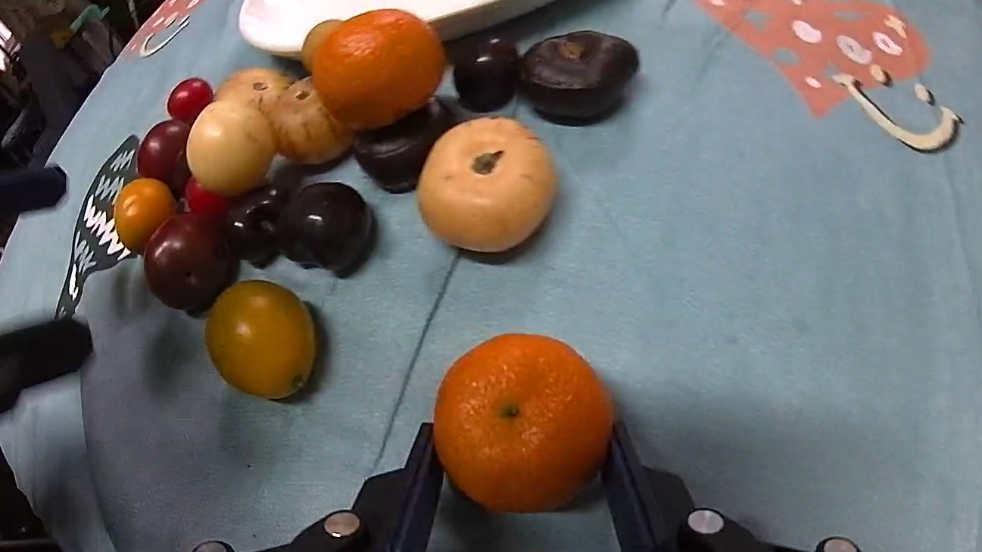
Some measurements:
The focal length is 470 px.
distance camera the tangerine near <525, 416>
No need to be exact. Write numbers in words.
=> four inches
